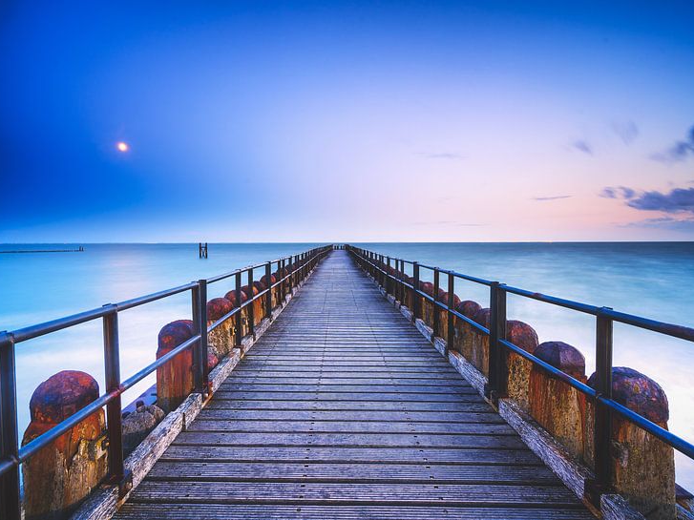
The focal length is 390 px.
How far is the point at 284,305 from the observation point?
935 centimetres

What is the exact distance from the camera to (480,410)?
365cm

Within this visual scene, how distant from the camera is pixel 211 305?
17.9 feet

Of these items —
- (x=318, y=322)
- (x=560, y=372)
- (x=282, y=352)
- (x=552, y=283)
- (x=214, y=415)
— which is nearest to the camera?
(x=560, y=372)

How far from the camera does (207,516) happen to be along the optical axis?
222 cm

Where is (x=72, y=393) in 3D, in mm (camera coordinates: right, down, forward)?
(-1608, 784, 2217)

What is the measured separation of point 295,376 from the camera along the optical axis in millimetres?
4539

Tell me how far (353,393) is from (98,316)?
2.65 m

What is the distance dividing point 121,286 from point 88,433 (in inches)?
1305

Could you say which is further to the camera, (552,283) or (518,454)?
(552,283)

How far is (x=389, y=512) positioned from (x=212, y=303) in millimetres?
3952

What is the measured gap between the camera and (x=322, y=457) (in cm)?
283

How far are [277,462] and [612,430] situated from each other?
2.13 m

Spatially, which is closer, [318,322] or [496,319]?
[496,319]

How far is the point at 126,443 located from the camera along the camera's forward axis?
325cm

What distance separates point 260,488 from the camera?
2.47 meters

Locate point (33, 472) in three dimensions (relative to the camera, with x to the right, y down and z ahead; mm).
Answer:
(-1714, 1168, 2067)

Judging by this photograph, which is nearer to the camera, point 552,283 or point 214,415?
point 214,415

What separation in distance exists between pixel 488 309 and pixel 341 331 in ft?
9.97

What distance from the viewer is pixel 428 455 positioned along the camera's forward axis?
9.49 ft

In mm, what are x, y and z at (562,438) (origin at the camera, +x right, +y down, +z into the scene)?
(1601, 1334, 2973)

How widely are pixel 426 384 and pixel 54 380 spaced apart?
3.39 meters

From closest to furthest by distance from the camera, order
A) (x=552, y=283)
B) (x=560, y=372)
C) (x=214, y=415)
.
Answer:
(x=560, y=372), (x=214, y=415), (x=552, y=283)
